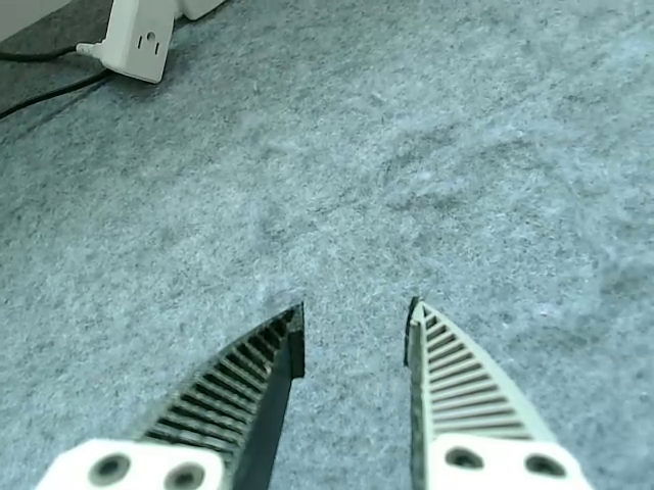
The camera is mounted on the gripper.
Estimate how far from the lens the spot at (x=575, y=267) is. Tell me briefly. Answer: It's roughly 17 cm from the lens.
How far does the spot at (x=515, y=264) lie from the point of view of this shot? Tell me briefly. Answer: About 17 cm.
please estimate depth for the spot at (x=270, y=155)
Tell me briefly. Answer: About 23 cm.
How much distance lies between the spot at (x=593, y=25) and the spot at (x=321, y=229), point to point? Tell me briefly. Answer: They're about 16 cm apart.
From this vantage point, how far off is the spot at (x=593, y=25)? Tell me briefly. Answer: It's roughly 22 cm from the lens.
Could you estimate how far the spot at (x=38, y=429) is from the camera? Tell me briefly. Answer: I'd say 19 cm.
